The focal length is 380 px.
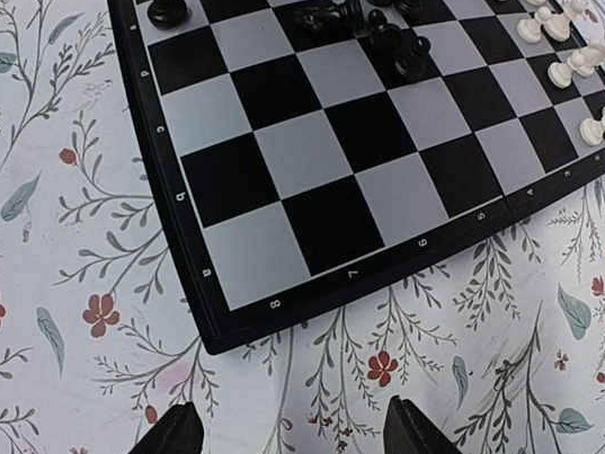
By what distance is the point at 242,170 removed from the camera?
0.490 feet

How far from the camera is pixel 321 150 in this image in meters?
0.15

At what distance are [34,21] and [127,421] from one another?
0.23 m

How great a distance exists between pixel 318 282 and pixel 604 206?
0.609 ft

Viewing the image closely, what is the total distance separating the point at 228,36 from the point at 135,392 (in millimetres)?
165

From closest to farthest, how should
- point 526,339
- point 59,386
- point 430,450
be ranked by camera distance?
point 430,450 < point 59,386 < point 526,339

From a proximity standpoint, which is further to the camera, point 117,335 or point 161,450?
point 117,335

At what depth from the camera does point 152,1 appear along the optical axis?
164mm

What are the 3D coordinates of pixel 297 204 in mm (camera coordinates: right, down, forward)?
(-2, -9, 149)

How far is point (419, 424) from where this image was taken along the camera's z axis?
0.256 feet

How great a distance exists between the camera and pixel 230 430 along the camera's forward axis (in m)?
0.14

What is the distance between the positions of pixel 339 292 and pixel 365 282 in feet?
0.04

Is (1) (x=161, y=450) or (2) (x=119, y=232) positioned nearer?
(1) (x=161, y=450)

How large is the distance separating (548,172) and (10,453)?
300 mm

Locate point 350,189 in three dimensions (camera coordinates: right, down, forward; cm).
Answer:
(1.9, -1.5, 15.2)

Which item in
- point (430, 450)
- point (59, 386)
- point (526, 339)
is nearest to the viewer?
point (430, 450)

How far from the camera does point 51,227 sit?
152 mm

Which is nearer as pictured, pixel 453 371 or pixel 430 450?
pixel 430 450

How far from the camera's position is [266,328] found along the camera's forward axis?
138mm

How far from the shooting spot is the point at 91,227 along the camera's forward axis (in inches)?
6.09

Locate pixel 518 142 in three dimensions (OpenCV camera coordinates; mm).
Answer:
(107, -41, 166)

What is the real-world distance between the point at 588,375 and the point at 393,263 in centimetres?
14.1

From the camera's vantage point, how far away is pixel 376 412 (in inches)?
5.89
